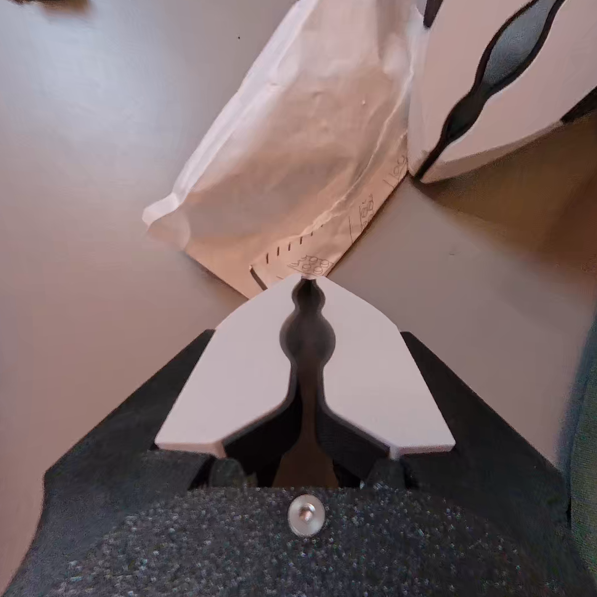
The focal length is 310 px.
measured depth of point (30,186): 13.6 cm.
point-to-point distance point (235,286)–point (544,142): 18.5 cm.
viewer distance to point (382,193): 14.9 cm.
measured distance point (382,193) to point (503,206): 6.9 cm.
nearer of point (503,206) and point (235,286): Point (235,286).
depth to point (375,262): 15.1 cm.
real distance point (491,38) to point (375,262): 8.9 cm.
